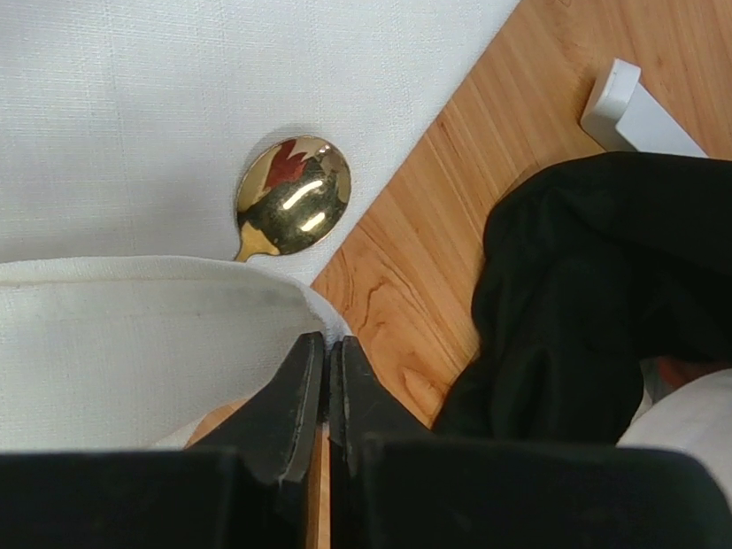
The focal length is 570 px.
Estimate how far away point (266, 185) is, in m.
0.203
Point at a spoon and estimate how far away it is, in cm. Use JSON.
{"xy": [293, 195], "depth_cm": 20.4}
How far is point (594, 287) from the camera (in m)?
0.277
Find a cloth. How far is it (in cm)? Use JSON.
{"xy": [690, 259], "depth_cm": 24.7}
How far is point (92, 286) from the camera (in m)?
0.145
